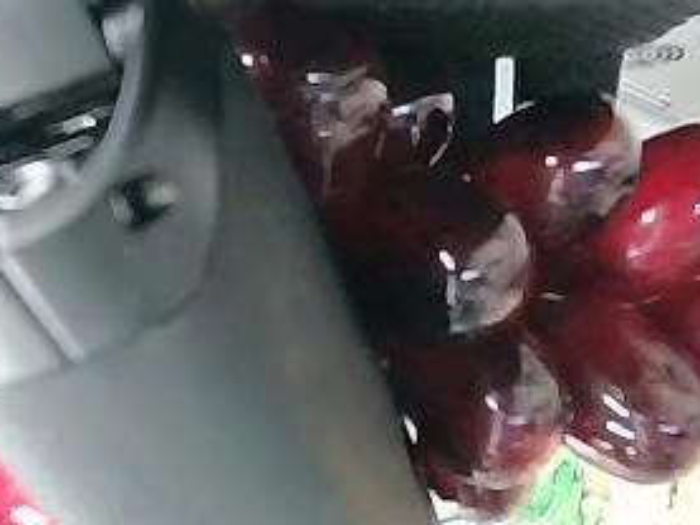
distance camera to the spot at x=309, y=445 ... 6.7 cm
which farther the spot at x=122, y=460 vs the spot at x=698, y=395 ... the spot at x=698, y=395
range to the spot at x=175, y=273 ... 5.4 cm
Euclidean the spot at x=122, y=460–the spot at x=175, y=273 ... 1.7 cm
closer one (the spot at x=185, y=175, the spot at x=392, y=448) ... the spot at x=185, y=175
the spot at x=365, y=440 z distance from camera ... 7.4 cm
the spot at x=698, y=395 / the spot at x=309, y=445 distance ... 5.9 cm
